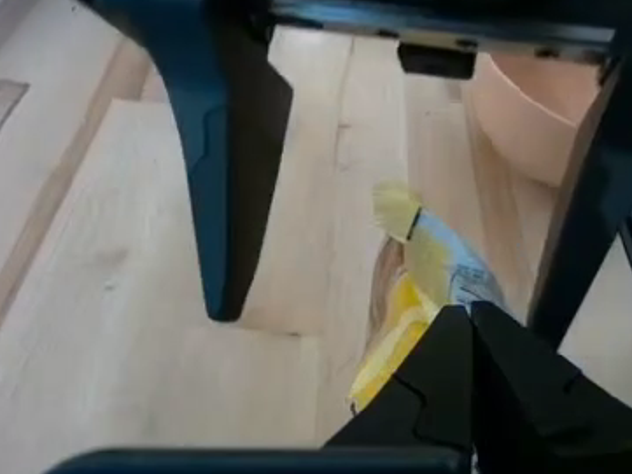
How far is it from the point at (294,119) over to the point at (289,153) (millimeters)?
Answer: 32 mm
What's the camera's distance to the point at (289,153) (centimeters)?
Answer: 34.5 cm
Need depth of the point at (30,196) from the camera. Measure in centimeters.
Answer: 30.0 cm
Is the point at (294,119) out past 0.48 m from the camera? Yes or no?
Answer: No
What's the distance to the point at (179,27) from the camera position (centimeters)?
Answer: 13.1 cm
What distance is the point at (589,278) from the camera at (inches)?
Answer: 4.6 in
